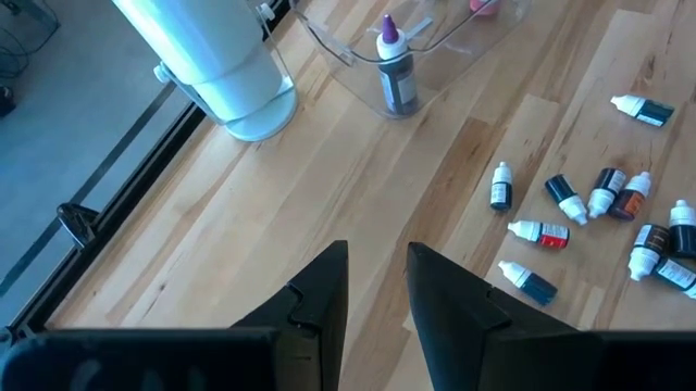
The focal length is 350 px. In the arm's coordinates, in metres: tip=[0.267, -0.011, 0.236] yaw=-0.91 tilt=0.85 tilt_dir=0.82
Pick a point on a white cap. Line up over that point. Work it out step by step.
White cap: at (678, 215)
Where the gripper would land: (410, 341)
Gap right in the picture ≈ 0.229 m
Gap up in the picture ≈ 0.089 m
Picture right, in the arm's axes = (cos(yaw), sin(yaw)) = (cos(-0.91), sin(-0.91)) = (0.614, -0.790)
Picture up, in the arm's axes = (-sin(yaw), cos(yaw)) = (0.790, 0.614)
Move = gap right · picture right + gap up · picture up = 0.229 · (0.614, -0.790) + 0.089 · (0.790, 0.614) = (0.211, -0.126) m
New position = tip + move = (0.267, -0.011) + (0.211, -0.126) = (0.478, -0.137) m
Distance to move = √(0.211² + (-0.126)²) = 0.246 m
Lined up already (within 0.02 m)? 0.246 ≥ 0.02, so no
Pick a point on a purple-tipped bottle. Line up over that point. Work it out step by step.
Purple-tipped bottle: at (393, 45)
Where the gripper would land: (410, 341)
Gap right in the picture ≈ 0.007 m (measured parallel to the ground, though from here the point appears left of the landing spot)
Gap up in the picture ≈ 0.245 m
Picture right, in the arm's axes = (cos(yaw), sin(yaw)) = (cos(-0.91), sin(-0.91)) = (0.614, -0.790)
Picture up, in the arm's axes = (-sin(yaw), cos(yaw)) = (0.790, 0.614)
Move = gap right · picture right + gap up · picture up = 0.007 · (0.614, -0.790) + 0.245 · (0.790, 0.614) = (0.198, 0.145) m
New position = tip + move = (0.267, -0.011) + (0.198, 0.145) = (0.465, 0.134) m
Distance to move = √(0.198² + 0.145²) = 0.245 m
Lined up already (within 0.02 m)? 0.245 ≥ 0.02, so no
